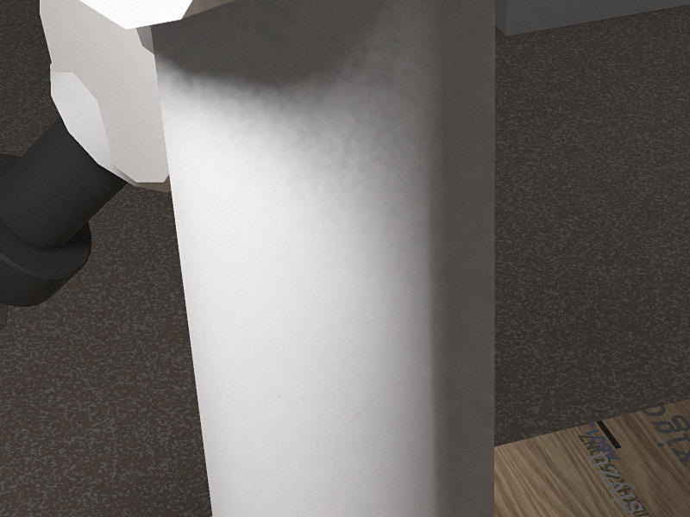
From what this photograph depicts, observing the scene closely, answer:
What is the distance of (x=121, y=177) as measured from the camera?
2.128ft

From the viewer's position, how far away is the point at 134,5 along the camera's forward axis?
1.025 feet

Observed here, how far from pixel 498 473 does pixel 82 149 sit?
1.124ft

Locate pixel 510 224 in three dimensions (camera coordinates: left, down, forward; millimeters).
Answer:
(-266, -55, 2494)

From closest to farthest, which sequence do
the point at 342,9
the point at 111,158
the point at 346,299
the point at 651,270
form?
the point at 342,9
the point at 346,299
the point at 111,158
the point at 651,270

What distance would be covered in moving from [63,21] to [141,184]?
2.98 inches

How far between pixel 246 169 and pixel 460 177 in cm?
5.0

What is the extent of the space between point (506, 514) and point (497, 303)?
1.467 m

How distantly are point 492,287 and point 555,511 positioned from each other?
0.488 m

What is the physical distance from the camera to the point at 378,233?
0.351 metres

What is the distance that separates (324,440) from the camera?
38.1cm

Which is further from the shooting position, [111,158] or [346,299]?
[111,158]

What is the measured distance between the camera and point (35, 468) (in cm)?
203.3

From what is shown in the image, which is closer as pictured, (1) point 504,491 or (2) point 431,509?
(2) point 431,509

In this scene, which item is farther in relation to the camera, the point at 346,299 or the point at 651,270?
the point at 651,270

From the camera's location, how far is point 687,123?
2.753m

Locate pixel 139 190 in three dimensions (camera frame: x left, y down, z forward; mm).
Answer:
(346, -114, 2599)

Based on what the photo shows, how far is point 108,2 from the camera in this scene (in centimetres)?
32.1

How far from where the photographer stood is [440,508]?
402 millimetres

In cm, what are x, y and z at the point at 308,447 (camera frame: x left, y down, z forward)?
(0.9, 4.7, 38.3)

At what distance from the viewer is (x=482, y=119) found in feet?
1.183

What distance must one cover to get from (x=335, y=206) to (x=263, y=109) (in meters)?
0.028

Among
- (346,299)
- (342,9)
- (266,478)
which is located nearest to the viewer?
(342,9)
